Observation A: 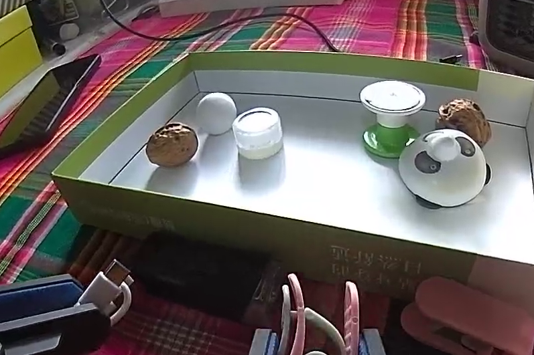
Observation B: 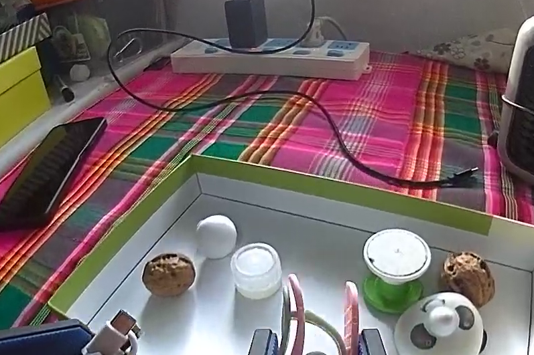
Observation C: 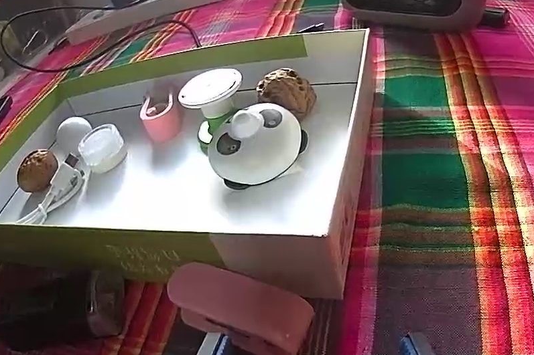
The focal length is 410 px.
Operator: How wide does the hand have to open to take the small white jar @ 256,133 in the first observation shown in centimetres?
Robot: About 3 centimeters
